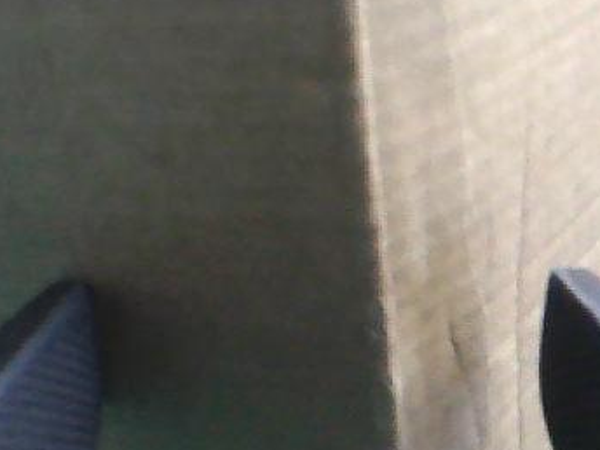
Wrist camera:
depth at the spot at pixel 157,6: 10.0cm
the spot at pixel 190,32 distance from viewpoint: 10.0cm
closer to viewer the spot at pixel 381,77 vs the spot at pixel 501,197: the spot at pixel 381,77
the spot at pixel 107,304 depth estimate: 11.9cm
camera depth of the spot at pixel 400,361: 11.2cm
